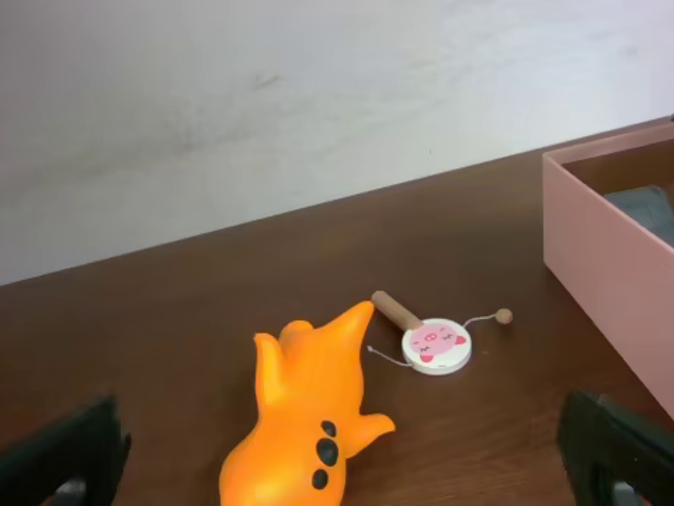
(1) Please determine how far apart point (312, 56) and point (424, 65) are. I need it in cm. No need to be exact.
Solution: ~14 centimeters
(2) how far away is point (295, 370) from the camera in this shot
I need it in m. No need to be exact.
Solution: ~0.27 meters
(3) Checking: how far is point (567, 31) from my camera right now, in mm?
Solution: ~545 millimeters
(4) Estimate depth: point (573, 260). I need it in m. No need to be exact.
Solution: ~0.34 meters
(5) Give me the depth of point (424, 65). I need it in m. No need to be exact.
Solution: ~0.56 meters
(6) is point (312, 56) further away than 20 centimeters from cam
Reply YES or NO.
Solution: YES
